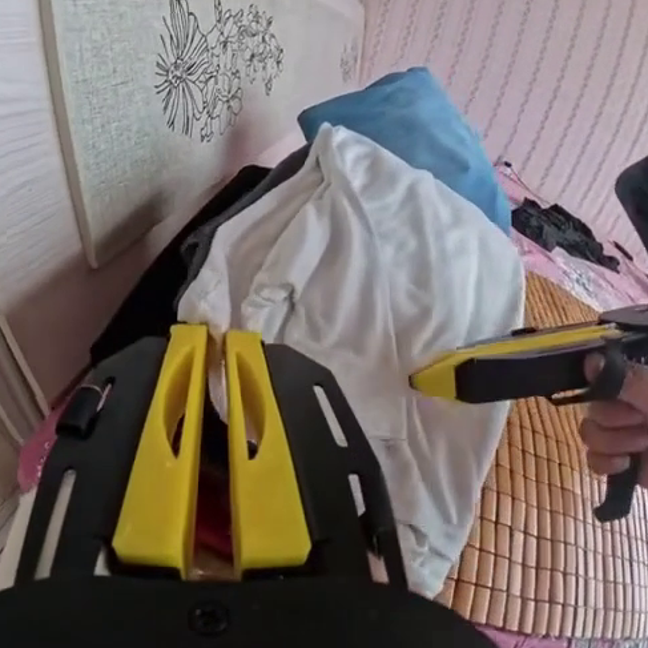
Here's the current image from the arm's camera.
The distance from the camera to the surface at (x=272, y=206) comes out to 26.0 centimeters.
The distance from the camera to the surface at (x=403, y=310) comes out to 27.8 centimeters.
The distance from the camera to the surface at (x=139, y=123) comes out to 35.4 centimeters.
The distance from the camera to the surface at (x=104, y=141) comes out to 31.1 centimeters.
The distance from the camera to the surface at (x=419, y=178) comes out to 33.8 centimeters.
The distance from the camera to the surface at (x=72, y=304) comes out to 34.1 centimeters.
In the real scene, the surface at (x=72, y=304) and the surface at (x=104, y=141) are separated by 17.9 centimeters, point to point.
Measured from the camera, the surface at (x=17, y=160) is 21.8 centimeters away.
